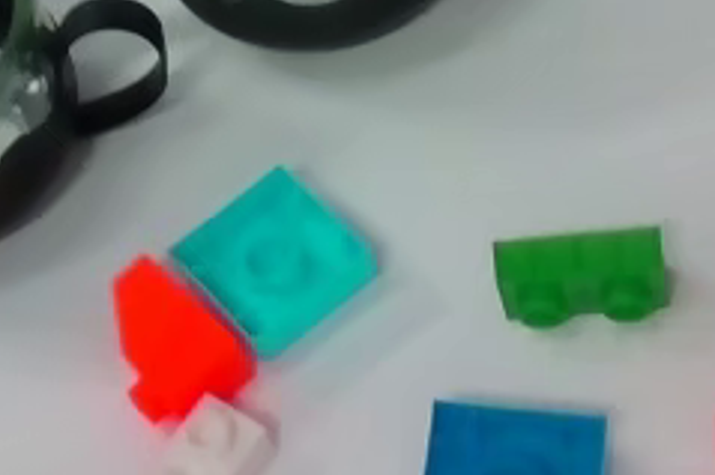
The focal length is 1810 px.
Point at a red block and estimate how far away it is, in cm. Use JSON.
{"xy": [186, 354], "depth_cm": 36.7}
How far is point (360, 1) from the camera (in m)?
0.408
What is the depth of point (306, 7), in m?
0.409
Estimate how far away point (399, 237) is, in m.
0.384
